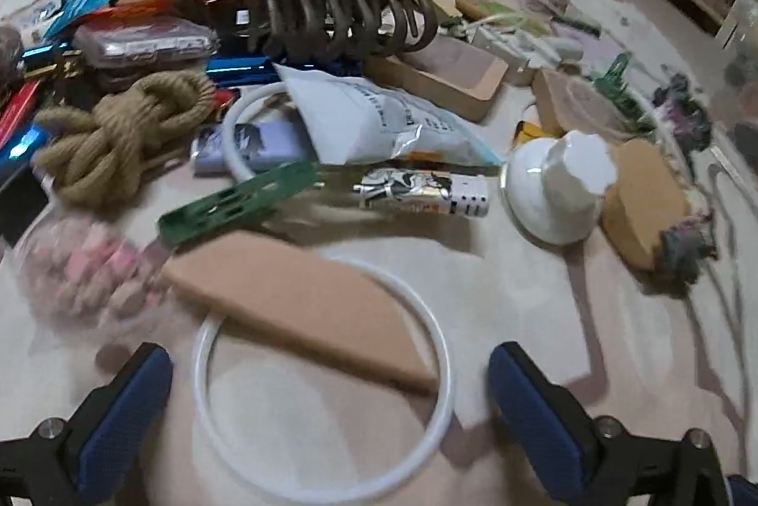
<question>Sweeping a ruler's edge top-to-bottom across the picture, which object does it meet first, the green clip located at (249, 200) or the tan wedge-shaped block located at (318, 304)?</question>
<answer>the green clip</answer>
<question>Which side of centre, right or left, is the only one the green clip is present in?</question>
<answer>left</answer>
